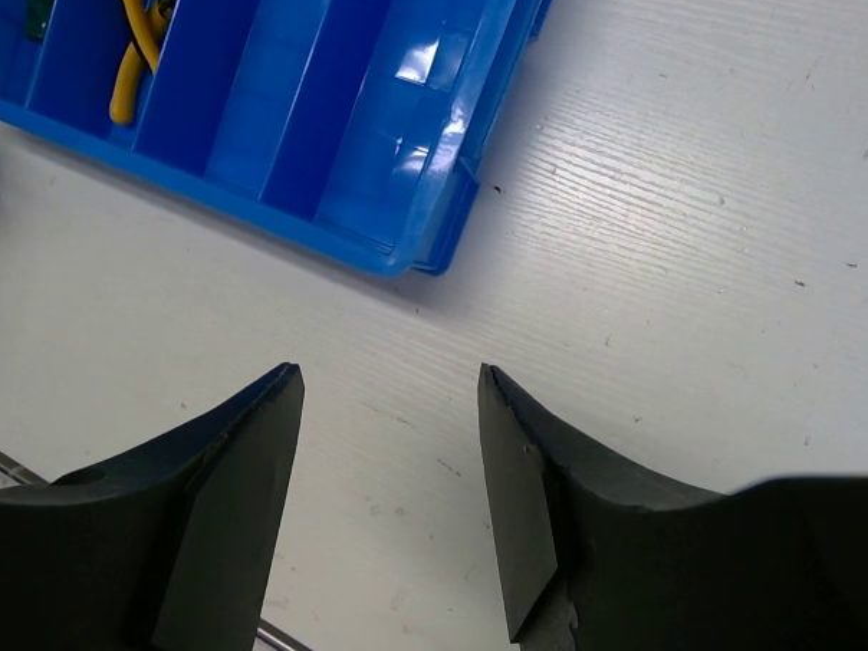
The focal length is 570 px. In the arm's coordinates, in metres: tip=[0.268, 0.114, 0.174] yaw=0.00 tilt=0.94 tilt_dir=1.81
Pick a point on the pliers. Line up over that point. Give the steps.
Pliers: at (148, 25)
Where the gripper would land: (492, 349)
Error right in the image: about -0.206 m
Error up in the image: about 0.193 m
Image right, in the arm's axes = (cos(yaw), sin(yaw)) = (cos(0.00), sin(0.00)) = (1.000, 0.000)
Image up, in the arm's axes = (-sin(yaw), cos(yaw)) = (0.000, 1.000)
Move = error right * image right + error up * image up = -0.206 * (1.000, 0.000) + 0.193 * (0.000, 1.000) = (-0.206, 0.193) m
Target = tip + move = (0.268, 0.114) + (-0.206, 0.193) = (0.062, 0.307) m
Length of the move = sqrt((-0.206)^2 + 0.193^2) = 0.282 m
Already lined up (within 0.02 m)? 0.282 >= 0.02, so no
